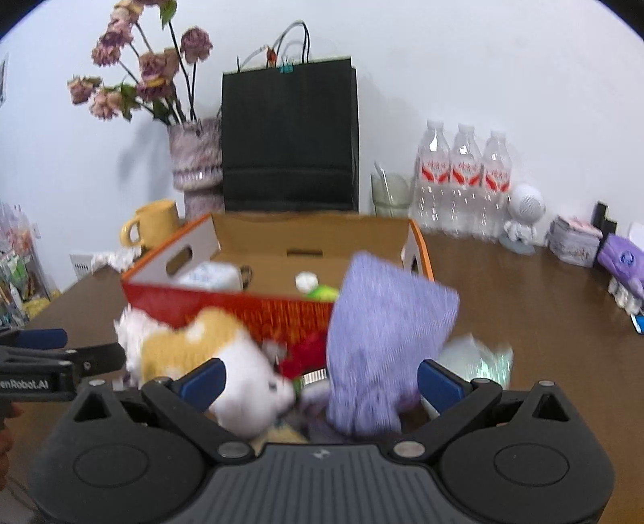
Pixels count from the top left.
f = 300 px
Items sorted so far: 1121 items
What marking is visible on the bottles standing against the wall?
The bottles bear labels with red lettering.

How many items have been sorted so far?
A total of 1121 items have been sorted so far.

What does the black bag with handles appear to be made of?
The black bag appears to be made of paper.

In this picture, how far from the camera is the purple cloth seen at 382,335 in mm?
It's about 205 mm away.

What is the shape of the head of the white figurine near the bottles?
The head of the white figurine is round.

